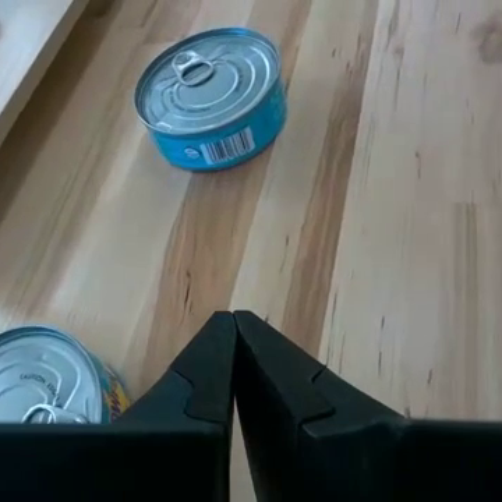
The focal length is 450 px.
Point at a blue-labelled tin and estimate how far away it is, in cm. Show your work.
Position in the image: (209, 98)
Edges: (151, 132), (279, 67)
Apparent span = sqrt((279 - 151)**2 + (132 - 67)**2) = 144 px
Physical span ~ 7.6 cm
Depth = focal length * physical span / apparent span = 450 * 7.6 / 144 = 23.8 cm
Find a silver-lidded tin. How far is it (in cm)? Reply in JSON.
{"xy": [29, 378], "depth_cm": 19.2}
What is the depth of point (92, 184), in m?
0.285
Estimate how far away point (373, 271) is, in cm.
20.1
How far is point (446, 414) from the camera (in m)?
0.165
